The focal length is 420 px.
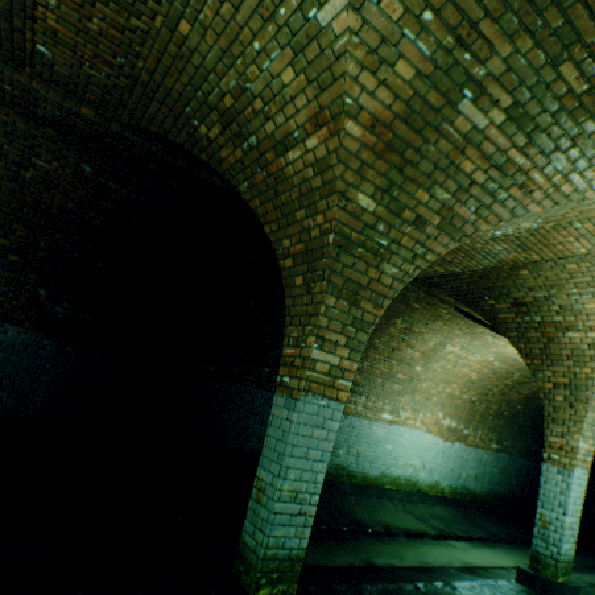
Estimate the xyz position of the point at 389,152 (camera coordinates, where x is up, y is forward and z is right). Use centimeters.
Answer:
(106, 327, 70)

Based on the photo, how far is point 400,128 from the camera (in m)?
3.17

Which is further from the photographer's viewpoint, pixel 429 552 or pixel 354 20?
pixel 429 552

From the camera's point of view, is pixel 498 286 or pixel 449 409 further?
pixel 449 409

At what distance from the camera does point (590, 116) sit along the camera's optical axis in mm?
3161

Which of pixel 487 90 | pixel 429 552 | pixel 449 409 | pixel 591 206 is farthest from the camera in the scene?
pixel 449 409

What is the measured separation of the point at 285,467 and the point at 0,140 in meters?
5.64

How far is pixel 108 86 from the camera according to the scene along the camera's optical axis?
4576 millimetres

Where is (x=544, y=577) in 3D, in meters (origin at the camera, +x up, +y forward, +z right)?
(-4.06, 5.59, 3.59)

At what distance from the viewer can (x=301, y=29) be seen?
2.94 meters

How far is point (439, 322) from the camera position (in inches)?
371

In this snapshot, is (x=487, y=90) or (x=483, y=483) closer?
(x=487, y=90)

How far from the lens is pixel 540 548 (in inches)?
229

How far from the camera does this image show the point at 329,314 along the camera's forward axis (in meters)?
3.59

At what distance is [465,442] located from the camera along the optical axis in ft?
40.1

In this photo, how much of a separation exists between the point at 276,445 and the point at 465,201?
2643 mm

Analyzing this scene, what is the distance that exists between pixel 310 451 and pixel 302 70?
2905 mm

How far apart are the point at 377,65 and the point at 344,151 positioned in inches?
22.0

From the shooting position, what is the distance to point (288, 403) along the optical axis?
11.8ft

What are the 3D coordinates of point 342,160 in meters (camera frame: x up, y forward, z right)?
(0.98, 3.21, 0.34)

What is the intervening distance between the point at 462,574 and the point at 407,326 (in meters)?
5.03

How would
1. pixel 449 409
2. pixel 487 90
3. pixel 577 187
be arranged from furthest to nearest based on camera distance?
pixel 449 409
pixel 577 187
pixel 487 90

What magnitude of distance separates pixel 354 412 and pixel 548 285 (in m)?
5.57
